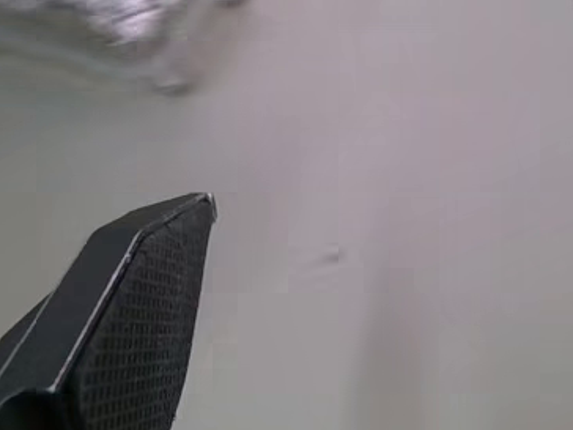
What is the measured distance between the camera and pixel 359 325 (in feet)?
0.604

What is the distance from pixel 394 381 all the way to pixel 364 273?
0.034 metres

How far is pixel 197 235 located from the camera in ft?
0.317

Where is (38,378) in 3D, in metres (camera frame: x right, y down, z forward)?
(-0.023, 0.015, 0.060)

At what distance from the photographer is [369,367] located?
17.7 cm

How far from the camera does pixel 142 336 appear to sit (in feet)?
0.243

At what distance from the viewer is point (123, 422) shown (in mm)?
68

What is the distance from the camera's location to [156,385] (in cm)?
7.7

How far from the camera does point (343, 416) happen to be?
169 mm

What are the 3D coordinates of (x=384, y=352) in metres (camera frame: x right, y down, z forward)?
(0.028, 0.039, 0.180)

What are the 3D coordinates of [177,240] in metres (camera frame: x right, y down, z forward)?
(-0.015, 0.003, 0.088)

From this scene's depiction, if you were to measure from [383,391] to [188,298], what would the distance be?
0.100 m

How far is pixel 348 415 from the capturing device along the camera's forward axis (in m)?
0.169

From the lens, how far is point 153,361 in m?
0.077
